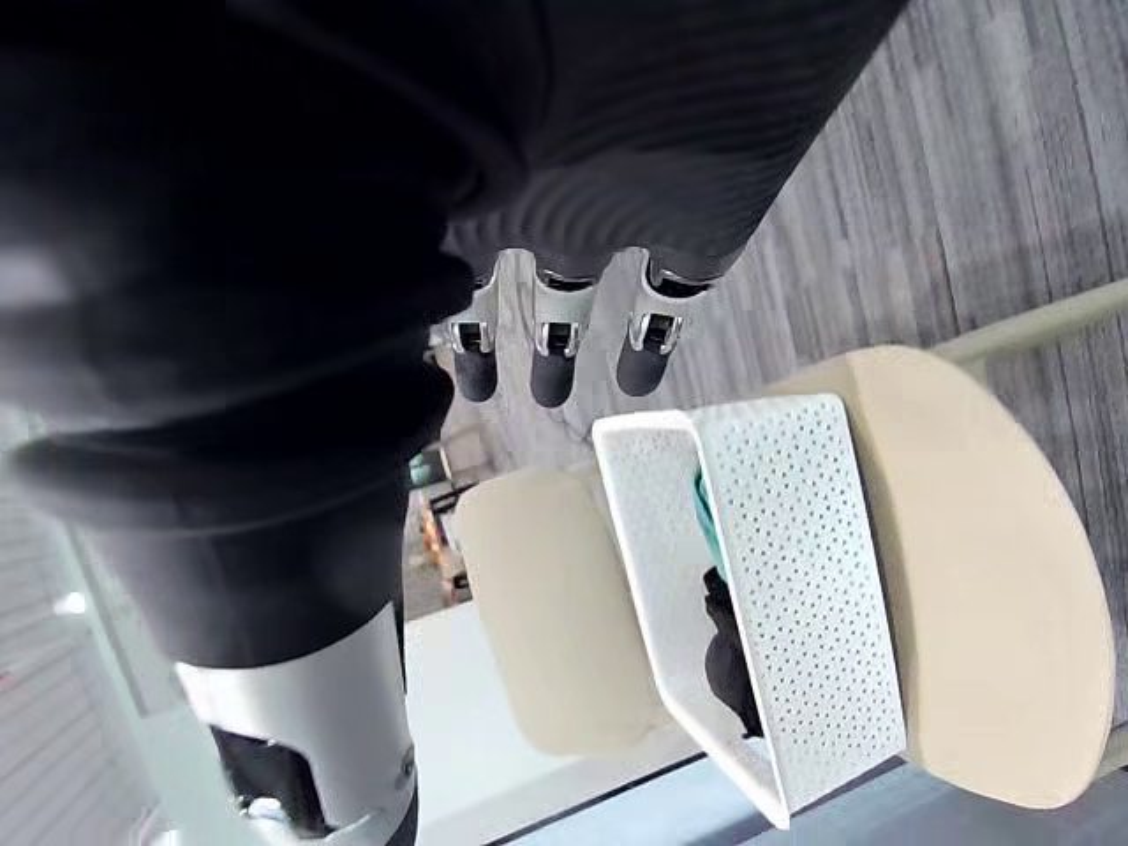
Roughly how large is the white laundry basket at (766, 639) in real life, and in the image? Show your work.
Real size ≈ 34.1 cm
Opposite edges: (715, 407), (803, 804)
Apparent size = sqrt((803 - 715)^2 + (804 - 407)^2) = 407 px
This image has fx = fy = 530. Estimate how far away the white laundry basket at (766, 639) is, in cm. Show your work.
Distance = focal length * real size / apparent size = 530 * 34.1 / 407 = 44.4 cm
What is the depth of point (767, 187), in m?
0.079
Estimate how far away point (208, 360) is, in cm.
4.4
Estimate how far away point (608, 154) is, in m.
0.064
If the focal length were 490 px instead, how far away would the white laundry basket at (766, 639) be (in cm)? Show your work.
Distance = focal length * real size / apparent size = 490 * 34.1 / 407 = 41.1 cm
